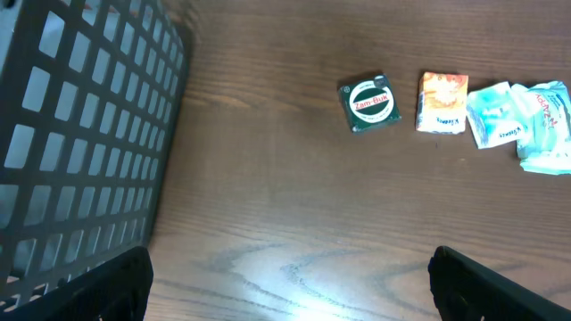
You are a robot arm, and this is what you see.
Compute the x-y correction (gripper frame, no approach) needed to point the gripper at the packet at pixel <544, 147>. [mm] You'd move 306 mm to the right and 63 mm down.
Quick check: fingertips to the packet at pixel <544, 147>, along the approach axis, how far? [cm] Roughly 24.3 cm ahead of the tips.
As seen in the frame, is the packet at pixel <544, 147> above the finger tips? Yes.
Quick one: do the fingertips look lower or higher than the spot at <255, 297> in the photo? The fingertips are higher in the photo.
